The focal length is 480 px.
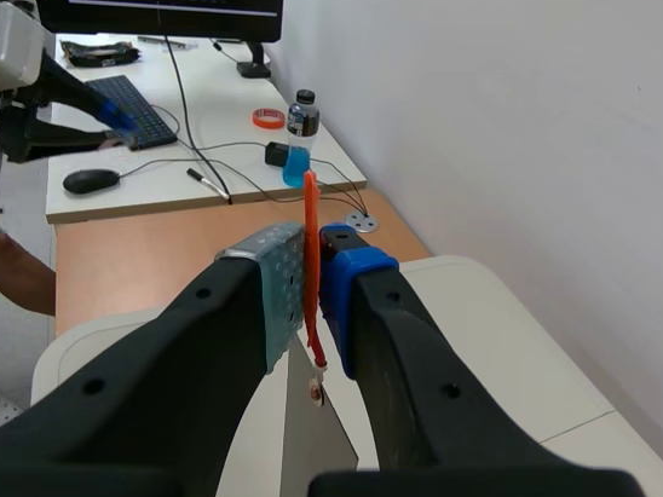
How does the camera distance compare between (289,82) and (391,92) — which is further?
(289,82)

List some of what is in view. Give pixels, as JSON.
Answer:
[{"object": "keyboard", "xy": [139, 113]}]

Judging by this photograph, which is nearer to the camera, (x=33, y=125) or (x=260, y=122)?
(x=33, y=125)

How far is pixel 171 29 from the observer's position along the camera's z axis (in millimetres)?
1271

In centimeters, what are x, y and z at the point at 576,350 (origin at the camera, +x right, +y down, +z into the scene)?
(36.9, 15.4, 69.6)

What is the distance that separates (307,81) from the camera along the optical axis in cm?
146.5

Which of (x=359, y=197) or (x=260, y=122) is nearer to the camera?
(x=359, y=197)

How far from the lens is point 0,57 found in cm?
28.1

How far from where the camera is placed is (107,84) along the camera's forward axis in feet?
4.410

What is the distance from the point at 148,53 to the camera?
5.222 ft

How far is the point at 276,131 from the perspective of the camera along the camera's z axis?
130.4 centimetres

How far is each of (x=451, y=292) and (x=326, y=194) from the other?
22.70 inches

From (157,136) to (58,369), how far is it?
2.731 feet

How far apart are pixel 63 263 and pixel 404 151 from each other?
0.703 metres

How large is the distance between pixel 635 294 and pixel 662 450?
0.673ft

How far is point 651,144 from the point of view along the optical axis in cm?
54.3

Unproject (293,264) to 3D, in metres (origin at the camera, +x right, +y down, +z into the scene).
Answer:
(-0.009, 0.004, 0.119)

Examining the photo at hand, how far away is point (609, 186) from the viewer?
603mm
